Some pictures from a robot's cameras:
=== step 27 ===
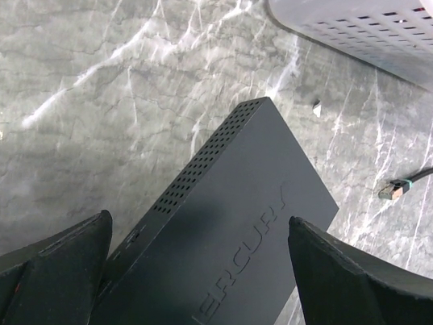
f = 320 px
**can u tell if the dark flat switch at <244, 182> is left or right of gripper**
Right.

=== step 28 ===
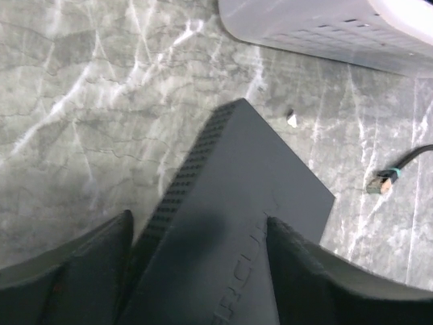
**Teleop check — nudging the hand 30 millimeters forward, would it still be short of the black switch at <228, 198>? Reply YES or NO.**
NO.

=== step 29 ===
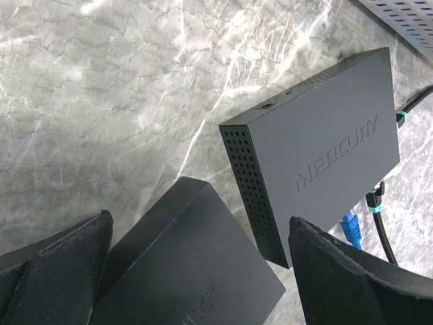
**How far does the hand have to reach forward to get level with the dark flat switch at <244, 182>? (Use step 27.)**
Around 29 millimeters.

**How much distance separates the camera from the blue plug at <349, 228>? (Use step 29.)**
Around 257 millimeters.

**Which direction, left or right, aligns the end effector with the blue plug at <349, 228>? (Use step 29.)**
Right.

